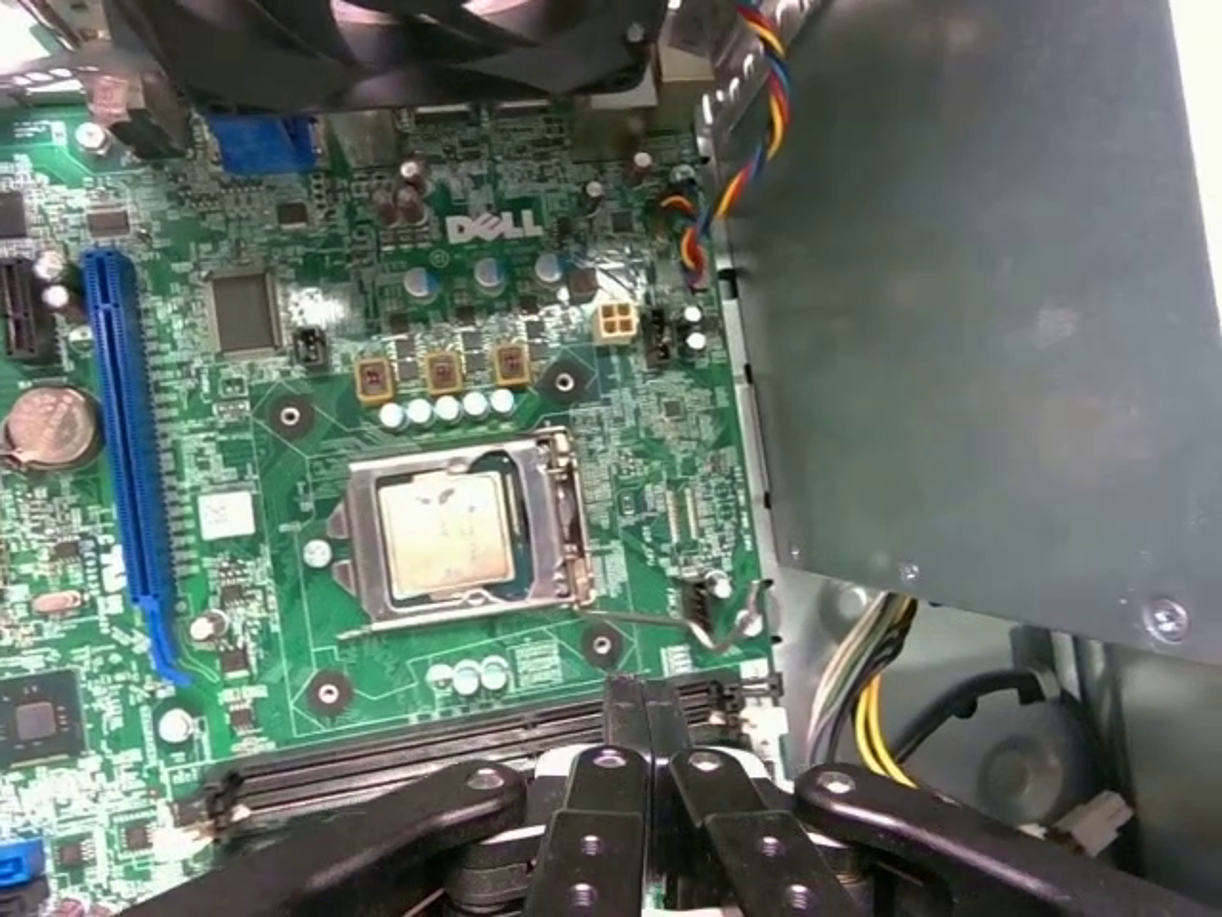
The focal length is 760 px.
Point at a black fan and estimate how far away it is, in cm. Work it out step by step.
Location: (239, 56)
Edges: (157, 57), (648, 57)
Size in the image = 648 - 157 = 491 px
Real size ≈ 9.2 cm
Depth = focal length × real size / size in the image = 760 × 9.2 / 491 = 14.2 cm
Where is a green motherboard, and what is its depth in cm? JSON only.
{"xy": [478, 310], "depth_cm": 21.3}
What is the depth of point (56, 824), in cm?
19.2
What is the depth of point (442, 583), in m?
0.20
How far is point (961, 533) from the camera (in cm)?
14.0
